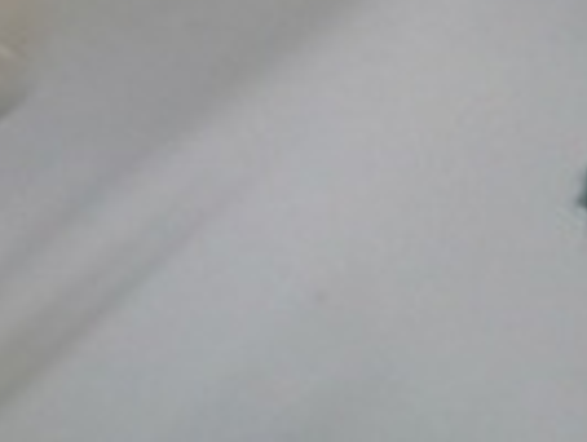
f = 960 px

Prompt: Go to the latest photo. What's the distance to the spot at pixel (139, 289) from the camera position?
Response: about 231mm

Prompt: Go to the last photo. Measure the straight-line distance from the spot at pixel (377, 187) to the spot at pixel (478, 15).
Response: about 91mm

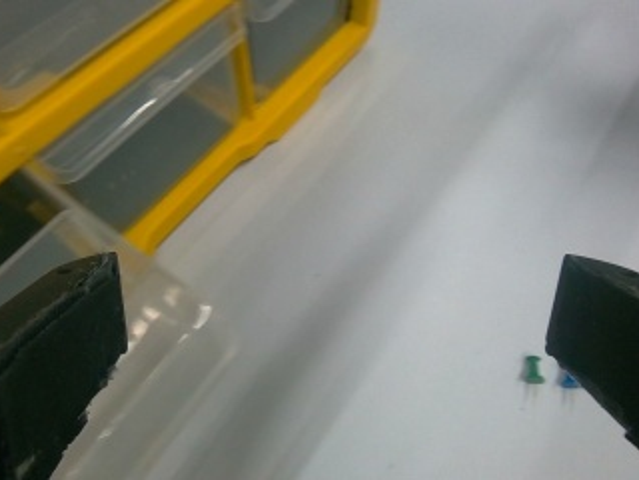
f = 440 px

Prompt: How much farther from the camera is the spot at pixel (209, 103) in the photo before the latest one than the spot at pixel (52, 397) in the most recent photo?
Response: 213mm

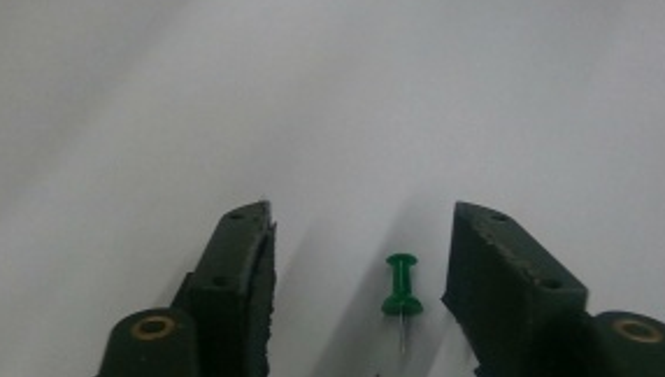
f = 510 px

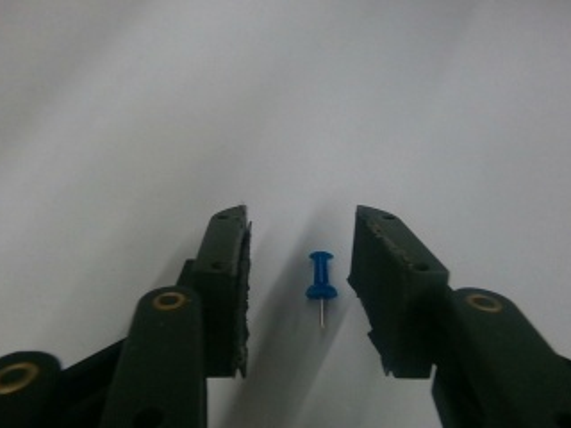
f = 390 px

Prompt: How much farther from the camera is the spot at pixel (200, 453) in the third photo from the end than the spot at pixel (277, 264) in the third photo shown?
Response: 88mm

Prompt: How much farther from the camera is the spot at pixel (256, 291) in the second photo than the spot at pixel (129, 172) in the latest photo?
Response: 122mm

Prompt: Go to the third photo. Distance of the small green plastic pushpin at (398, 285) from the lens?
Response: about 115mm

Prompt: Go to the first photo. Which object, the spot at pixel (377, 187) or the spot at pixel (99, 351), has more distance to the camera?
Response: the spot at pixel (377, 187)

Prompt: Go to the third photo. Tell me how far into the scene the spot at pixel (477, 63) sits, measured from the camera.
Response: about 148mm

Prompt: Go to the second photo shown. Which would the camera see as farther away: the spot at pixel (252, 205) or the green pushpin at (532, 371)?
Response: the spot at pixel (252, 205)

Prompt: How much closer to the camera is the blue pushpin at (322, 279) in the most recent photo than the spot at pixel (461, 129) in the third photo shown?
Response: 22mm

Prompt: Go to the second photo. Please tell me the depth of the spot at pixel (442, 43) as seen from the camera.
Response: about 353mm

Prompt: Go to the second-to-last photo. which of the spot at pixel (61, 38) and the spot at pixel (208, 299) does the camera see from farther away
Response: the spot at pixel (61, 38)

